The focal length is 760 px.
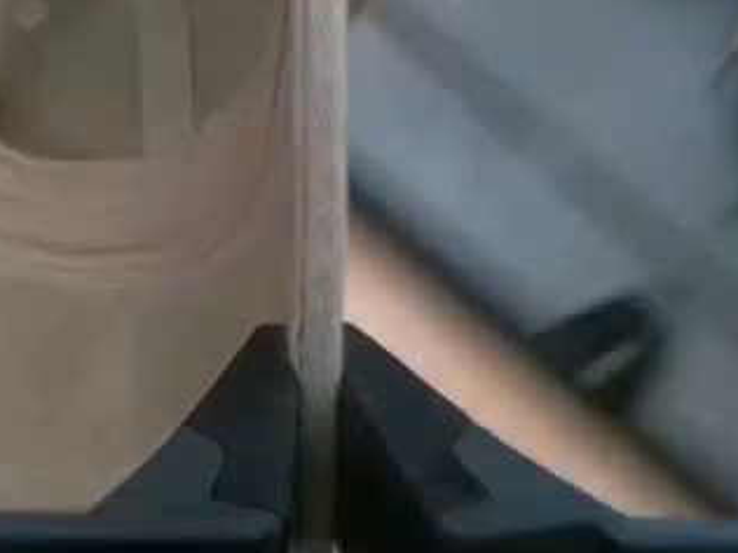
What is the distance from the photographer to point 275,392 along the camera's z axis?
0.083 m

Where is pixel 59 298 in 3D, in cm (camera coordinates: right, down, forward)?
(-6.6, 0.5, 15.7)

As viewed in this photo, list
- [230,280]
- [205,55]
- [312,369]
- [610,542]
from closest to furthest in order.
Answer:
[610,542]
[312,369]
[230,280]
[205,55]

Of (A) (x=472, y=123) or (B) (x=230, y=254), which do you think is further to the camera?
(A) (x=472, y=123)

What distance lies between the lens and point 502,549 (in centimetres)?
5.5

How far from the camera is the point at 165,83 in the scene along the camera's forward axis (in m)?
0.168

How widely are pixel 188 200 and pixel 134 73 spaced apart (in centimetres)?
3.8

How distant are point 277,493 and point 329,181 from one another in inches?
1.50

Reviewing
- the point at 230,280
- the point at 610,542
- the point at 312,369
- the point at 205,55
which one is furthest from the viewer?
the point at 205,55

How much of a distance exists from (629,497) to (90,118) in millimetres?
310

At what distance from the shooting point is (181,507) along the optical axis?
0.060 metres

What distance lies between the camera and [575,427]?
0.381 metres

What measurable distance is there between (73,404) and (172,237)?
0.040 m

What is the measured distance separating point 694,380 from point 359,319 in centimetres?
172.0

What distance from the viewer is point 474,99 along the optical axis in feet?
6.179

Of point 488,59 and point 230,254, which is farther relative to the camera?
point 488,59

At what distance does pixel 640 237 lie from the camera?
1.967 metres

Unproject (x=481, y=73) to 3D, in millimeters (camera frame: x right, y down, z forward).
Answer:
(265, -496, 1922)

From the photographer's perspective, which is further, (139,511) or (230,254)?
(230,254)

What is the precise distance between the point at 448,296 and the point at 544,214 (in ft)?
5.029

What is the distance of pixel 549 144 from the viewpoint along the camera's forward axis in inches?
76.23

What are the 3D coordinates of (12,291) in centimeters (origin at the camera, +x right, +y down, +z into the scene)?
(-7.7, 0.3, 15.7)

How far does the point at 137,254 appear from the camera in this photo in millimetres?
157
